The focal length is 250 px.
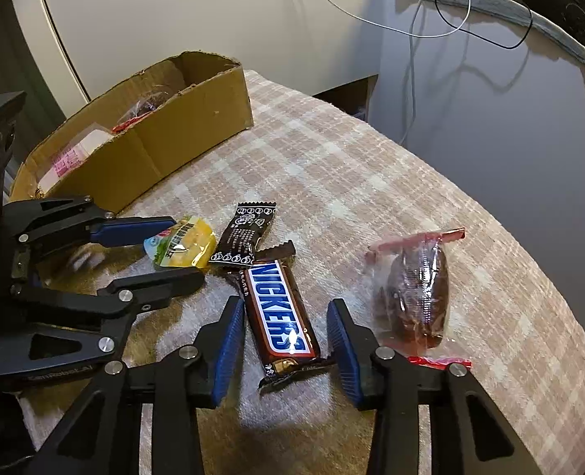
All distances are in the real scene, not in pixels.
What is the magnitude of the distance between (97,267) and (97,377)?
0.13 meters

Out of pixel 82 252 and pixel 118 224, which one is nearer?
pixel 118 224

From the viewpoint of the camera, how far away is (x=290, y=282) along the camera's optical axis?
0.398 ft

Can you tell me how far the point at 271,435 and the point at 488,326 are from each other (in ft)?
0.44

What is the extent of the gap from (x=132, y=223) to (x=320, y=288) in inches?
4.73

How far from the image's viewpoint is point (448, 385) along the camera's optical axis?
0.192 feet

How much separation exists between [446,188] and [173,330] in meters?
0.21

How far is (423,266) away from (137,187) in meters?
0.20

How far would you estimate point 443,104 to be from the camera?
455 mm

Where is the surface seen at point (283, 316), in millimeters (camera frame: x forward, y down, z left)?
(109, 35, 4)

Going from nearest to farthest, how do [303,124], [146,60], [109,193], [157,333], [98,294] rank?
[98,294]
[157,333]
[109,193]
[303,124]
[146,60]

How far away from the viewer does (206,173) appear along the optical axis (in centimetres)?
19.3

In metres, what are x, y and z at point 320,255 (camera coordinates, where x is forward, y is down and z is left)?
(0.146, 0.010, -0.016)

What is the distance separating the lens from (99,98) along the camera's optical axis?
8.24 inches

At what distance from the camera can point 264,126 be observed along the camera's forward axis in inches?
8.63

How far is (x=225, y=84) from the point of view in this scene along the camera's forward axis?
0.17m

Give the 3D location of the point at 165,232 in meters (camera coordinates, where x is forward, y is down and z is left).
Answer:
(0.144, -0.003, 0.078)

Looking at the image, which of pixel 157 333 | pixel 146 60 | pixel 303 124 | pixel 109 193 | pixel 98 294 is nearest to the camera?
pixel 98 294

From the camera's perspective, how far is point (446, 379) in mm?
63

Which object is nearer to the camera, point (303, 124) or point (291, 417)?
point (291, 417)

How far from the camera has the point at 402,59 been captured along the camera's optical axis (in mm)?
461

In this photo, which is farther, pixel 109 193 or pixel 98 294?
pixel 109 193

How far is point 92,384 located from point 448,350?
157 millimetres
